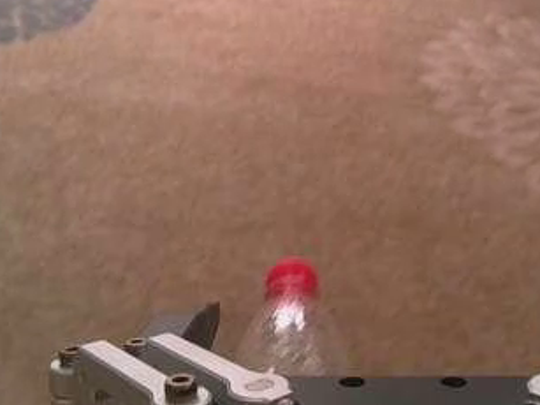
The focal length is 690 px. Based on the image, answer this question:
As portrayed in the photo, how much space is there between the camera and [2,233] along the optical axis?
567 mm

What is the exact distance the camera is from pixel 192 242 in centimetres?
57.3

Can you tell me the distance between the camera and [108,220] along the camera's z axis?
1.918ft

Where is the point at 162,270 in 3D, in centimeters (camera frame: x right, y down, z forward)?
(-8.1, 5.2, 54.8)

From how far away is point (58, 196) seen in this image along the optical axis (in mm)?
602

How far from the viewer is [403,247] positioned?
580 mm

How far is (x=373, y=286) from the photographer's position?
1.795 ft

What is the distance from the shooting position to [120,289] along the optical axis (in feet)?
1.74

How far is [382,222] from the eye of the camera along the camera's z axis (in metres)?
0.60

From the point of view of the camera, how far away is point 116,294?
527 mm

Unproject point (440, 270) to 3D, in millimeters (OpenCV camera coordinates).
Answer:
(141, 56, 560)
